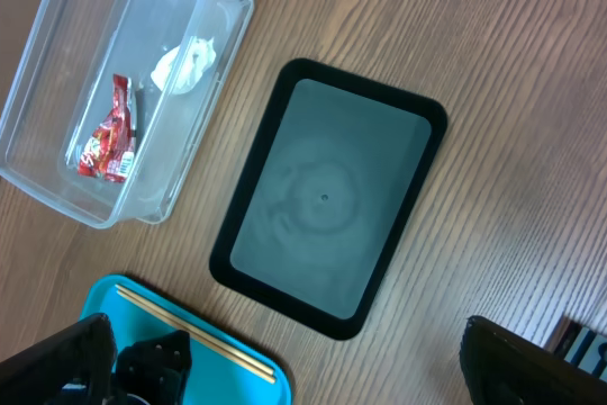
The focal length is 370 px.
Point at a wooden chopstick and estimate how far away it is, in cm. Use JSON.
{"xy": [227, 350], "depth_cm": 45.5}
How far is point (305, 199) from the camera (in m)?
0.434
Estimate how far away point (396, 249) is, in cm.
41.2
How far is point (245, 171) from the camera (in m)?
0.449
